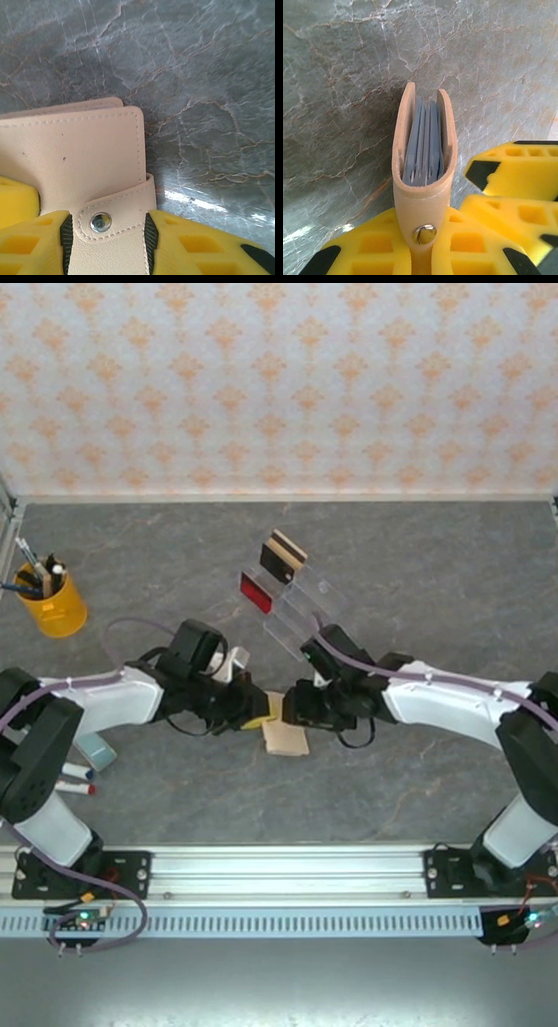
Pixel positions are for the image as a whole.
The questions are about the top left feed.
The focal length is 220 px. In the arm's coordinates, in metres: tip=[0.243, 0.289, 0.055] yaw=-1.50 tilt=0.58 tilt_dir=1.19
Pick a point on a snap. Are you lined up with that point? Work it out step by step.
Snap: pixel (100, 222)
Going straight down, the gripper lands at: (119, 209)
Offset right in the picture ≈ -0.007 m
Offset up in the picture ≈ -0.006 m
Picture right, in the arm's axes = (cos(yaw), sin(yaw)) = (cos(-1.50), sin(-1.50)) = (0.071, -0.997)
Picture up, in the arm's axes = (-sin(yaw), cos(yaw)) = (0.997, 0.071)
Move = offset right · picture right + offset up · picture up = -0.007 · (0.071, -0.997) + (-0.006) · (0.997, 0.071) = (-0.006, 0.007) m
New position = tip + move = (0.243, 0.289) + (-0.006, 0.007) = (0.237, 0.296) m
Distance to move = √((-0.006)² + 0.007²) = 0.009 m
Lined up (within 0.02 m)? 0.009 < 0.02, so yes
